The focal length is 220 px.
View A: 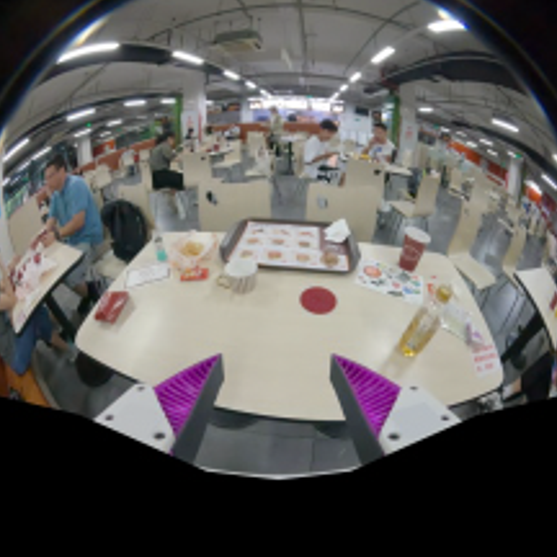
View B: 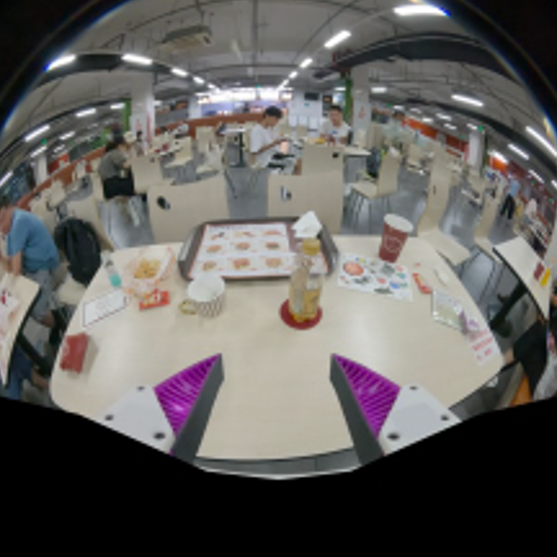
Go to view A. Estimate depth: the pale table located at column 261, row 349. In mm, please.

442 mm

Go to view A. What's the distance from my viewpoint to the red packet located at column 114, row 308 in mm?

464 mm

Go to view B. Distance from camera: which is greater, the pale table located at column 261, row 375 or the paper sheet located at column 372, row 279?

The paper sheet

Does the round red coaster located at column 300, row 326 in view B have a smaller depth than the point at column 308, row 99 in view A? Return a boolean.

True

